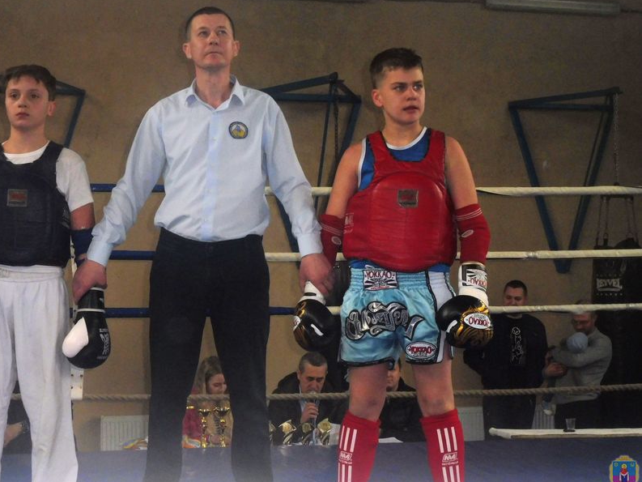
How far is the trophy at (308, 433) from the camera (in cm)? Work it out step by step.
Endpoints: (307, 422), (307, 445)
Physical size ≈ 13.2 cm
Size in pixels = 445 − 422 = 23 px
Focal length ≈ 1390 px
Depth = focal length × physical size / size in pixels = 1390 × 13.2 / 23 = 797.7 cm
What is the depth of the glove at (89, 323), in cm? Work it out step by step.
Endpoints: (104, 289), (75, 366)
Physical size ≈ 26.9 cm
Size in pixels = √((104 − 75)² + (366 − 289)²) = 82 px
Depth = focal length × physical size / size in pixels = 1390 × 26.9 / 82 = 456.0 cm
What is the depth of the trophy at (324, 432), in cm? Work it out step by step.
Endpoints: (327, 418), (323, 445)
Physical size ≈ 15.6 cm
Size in pixels = √((327 − 323)² + (445 − 418)²) = 27 px
Depth = focal length × physical size / size in pixels = 1390 × 15.6 / 27 = 803.1 cm
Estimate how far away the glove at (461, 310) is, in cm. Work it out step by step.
Endpoints: (461, 264), (471, 348)
Physical size ≈ 26.8 cm
Size in pixels = √((471 − 461)² + (348 − 264)²) = 85 px
Depth = focal length × physical size / size in pixels = 1390 × 26.8 / 85 = 438.3 cm
